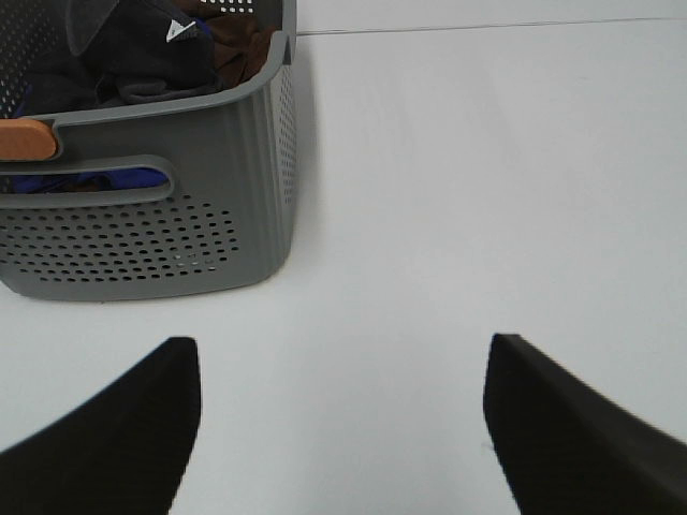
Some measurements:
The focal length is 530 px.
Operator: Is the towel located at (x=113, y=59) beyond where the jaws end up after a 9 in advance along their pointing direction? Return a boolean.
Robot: true
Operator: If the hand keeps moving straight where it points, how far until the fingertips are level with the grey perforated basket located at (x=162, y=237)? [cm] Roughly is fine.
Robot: 24 cm
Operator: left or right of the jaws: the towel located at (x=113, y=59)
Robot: left
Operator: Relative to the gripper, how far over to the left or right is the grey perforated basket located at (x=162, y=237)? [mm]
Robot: 119 mm to the left
